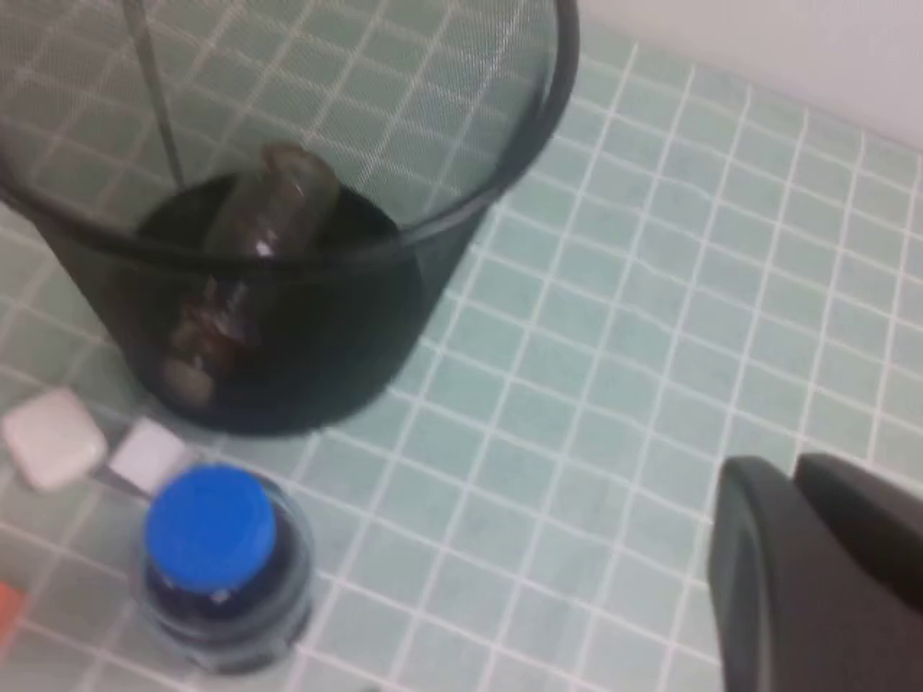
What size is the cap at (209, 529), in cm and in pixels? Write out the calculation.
True size ≈ 4.7 cm
Opposite edges: (146, 529), (274, 529)
Size in the image = 274 - 146 = 128 px
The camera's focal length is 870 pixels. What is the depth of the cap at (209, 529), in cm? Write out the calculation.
Distance = focal length × true size / size in the image = 870 × 4.7 / 128 = 31.9 cm
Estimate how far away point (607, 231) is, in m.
0.637
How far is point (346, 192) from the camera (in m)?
0.608
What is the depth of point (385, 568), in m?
0.508
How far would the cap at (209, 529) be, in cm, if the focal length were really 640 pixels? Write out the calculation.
Distance = focal length × true size / size in the image = 640 × 4.7 / 128 = 23.5 cm
